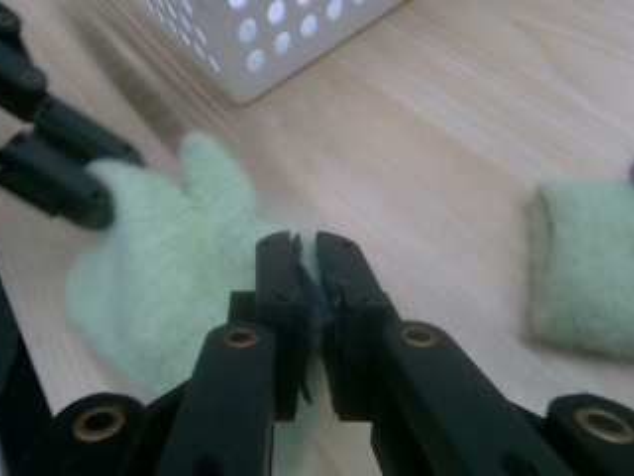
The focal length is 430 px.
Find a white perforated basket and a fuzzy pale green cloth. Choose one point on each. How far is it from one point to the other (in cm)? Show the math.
White perforated basket: at (250, 38), depth ≈ 18.2 cm
Fuzzy pale green cloth: at (605, 292), depth ≈ 12.0 cm
Gap in the image plane ≈ 14.2 cm
Depth gap = 18.2 − 12.0 = 6.2 cm
Distance = √(gap in the image plane² + depth gap²) = √(14.2² + 6.2²) = 15.5 cm
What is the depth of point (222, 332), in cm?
7.0
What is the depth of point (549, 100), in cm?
17.4
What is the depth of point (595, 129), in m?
0.163
